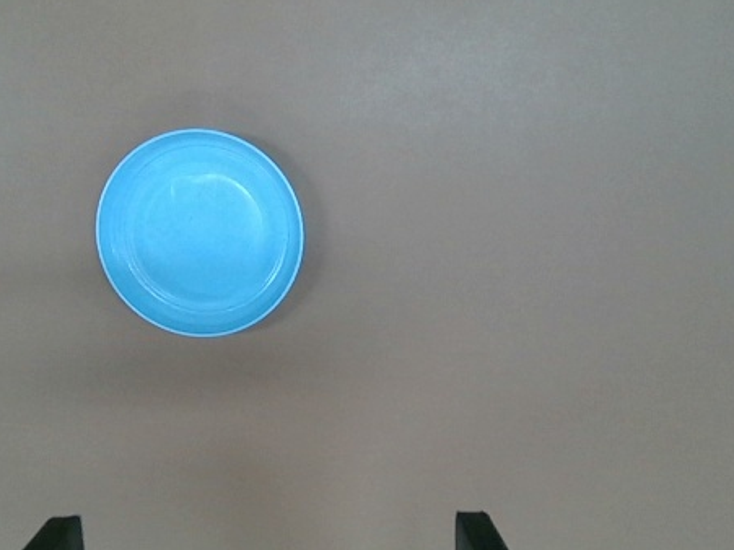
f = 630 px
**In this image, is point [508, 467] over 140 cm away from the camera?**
No

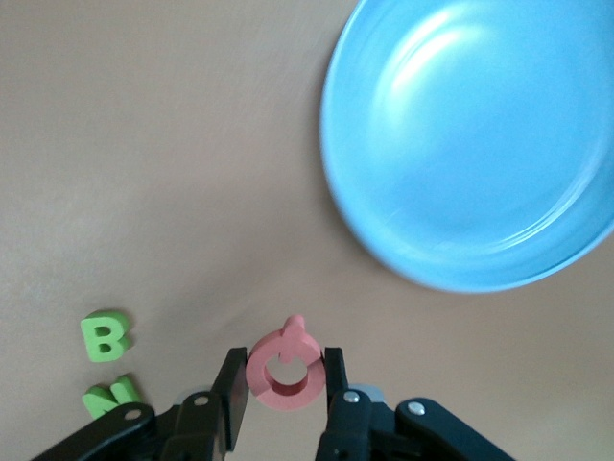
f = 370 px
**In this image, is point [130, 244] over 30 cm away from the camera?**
No

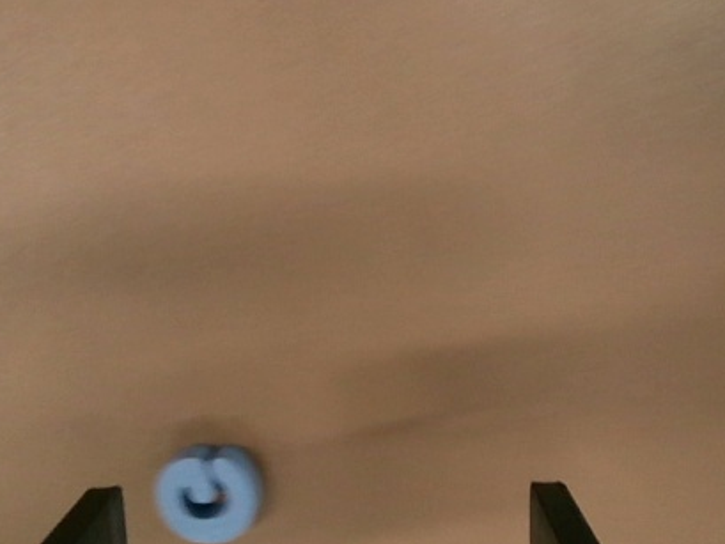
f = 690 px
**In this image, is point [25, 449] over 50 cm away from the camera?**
No

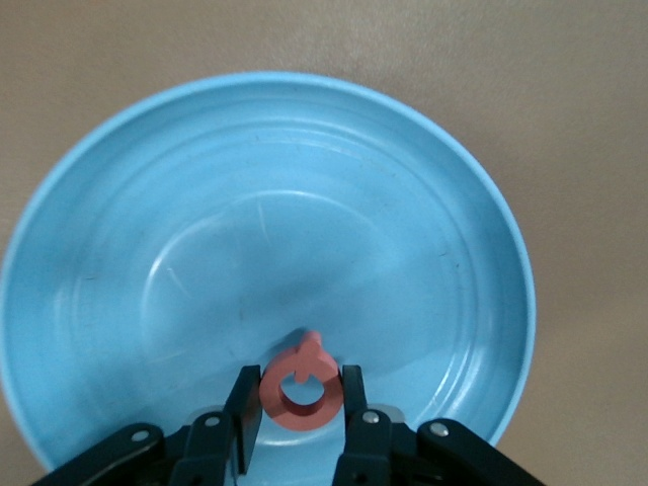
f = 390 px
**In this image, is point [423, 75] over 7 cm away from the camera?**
Yes

